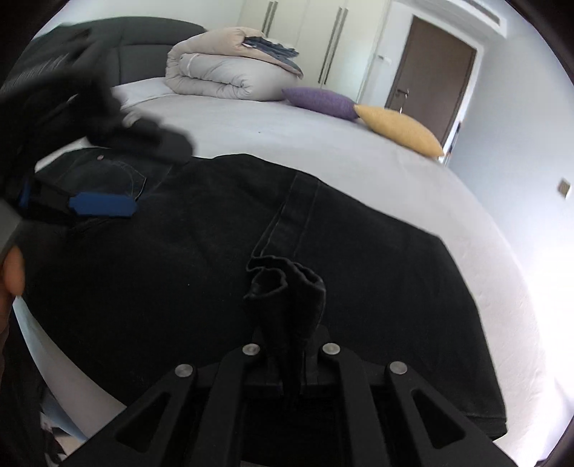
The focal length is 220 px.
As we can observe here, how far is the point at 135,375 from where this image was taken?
0.284ft

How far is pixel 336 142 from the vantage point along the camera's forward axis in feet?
1.670

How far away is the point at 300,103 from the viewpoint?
0.964 m

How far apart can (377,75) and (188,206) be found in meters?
3.177

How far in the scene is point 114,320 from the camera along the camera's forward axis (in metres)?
0.104

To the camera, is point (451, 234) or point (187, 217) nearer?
point (187, 217)

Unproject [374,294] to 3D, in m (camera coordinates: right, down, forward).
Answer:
(0.066, 0.036, 0.158)

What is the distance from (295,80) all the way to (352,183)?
3.605ft

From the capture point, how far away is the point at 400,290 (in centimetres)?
16.4

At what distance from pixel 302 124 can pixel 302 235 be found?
21.65 inches

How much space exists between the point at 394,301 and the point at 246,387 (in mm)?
132

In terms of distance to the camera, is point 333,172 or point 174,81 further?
point 174,81

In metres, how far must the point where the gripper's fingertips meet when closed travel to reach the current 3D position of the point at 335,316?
0.033

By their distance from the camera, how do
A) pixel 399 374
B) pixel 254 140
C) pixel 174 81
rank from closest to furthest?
pixel 399 374 < pixel 254 140 < pixel 174 81

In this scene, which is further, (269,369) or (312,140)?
(312,140)

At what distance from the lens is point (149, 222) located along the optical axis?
6.32 inches

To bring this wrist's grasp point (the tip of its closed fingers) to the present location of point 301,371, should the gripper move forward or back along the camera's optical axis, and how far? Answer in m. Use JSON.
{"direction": "back", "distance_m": 0.052}

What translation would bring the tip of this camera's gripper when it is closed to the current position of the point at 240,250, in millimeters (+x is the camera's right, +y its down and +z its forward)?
(-36, -34, 30)

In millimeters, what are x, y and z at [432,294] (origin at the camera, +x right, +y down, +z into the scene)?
(128, 41, 164)

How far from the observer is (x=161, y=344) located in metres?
0.104

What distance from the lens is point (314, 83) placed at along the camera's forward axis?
2.046 m

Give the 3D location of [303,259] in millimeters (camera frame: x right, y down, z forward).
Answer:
(11, 9, 167)

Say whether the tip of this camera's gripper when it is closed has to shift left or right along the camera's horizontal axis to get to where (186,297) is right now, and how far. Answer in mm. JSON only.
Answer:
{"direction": "left", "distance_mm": 65}

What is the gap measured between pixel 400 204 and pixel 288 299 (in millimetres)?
303

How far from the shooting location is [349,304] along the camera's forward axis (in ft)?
0.486

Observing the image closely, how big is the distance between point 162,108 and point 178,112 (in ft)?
0.582

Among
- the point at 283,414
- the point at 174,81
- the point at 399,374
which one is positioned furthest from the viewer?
the point at 174,81
